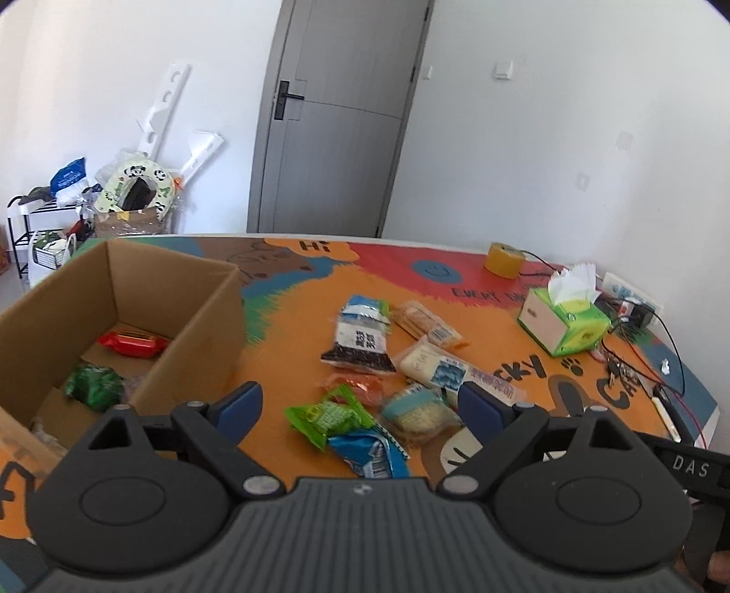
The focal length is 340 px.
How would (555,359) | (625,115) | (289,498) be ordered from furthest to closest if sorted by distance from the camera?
1. (625,115)
2. (555,359)
3. (289,498)

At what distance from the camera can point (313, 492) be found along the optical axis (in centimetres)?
5.7

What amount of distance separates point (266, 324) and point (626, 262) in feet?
2.885

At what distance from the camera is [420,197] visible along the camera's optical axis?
1723 millimetres

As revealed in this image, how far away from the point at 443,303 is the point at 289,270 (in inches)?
9.05

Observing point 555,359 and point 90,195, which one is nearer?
point 555,359

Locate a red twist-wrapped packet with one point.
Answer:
[133, 342]

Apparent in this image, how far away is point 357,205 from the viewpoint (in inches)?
81.18

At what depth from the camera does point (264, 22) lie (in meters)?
1.274

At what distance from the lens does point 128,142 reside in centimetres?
137.4

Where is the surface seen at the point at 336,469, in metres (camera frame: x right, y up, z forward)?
(-0.019, -0.122, 0.231)

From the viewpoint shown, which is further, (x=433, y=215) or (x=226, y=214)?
(x=226, y=214)

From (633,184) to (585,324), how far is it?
589 millimetres

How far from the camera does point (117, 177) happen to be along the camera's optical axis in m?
1.191

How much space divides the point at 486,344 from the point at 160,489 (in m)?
0.417

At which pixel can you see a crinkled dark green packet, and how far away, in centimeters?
(94, 387), 19.2 centimeters

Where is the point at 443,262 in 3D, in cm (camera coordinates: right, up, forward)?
(15.5, 8.3, 63.5)

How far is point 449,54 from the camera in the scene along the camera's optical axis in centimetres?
135.5

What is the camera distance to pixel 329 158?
183.9cm
